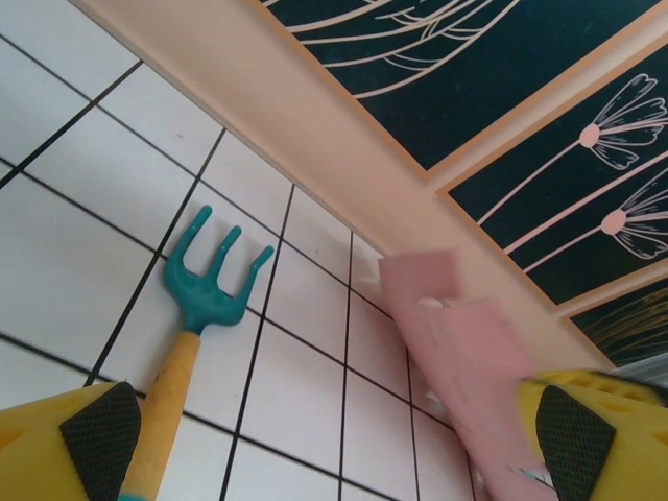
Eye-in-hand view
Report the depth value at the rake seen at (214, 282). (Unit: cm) 32.1
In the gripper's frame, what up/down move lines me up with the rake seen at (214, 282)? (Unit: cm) 9.1 down
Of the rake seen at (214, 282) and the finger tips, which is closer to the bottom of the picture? the finger tips
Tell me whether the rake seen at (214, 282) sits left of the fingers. yep
